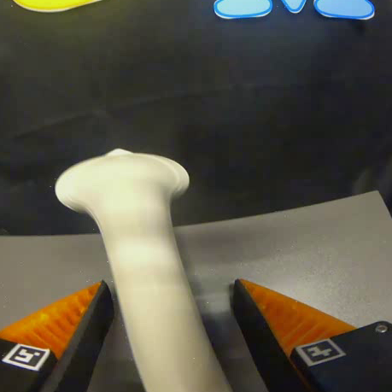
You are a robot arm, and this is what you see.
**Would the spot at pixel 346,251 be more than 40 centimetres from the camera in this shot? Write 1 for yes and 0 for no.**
0

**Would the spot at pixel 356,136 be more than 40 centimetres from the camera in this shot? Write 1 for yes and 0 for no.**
1

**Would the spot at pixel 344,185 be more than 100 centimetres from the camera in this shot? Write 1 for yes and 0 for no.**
0

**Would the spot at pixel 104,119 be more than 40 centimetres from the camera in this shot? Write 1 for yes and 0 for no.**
1

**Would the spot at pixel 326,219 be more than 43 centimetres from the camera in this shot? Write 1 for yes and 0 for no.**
0

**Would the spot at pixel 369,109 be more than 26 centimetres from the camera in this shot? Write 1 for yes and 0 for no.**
1

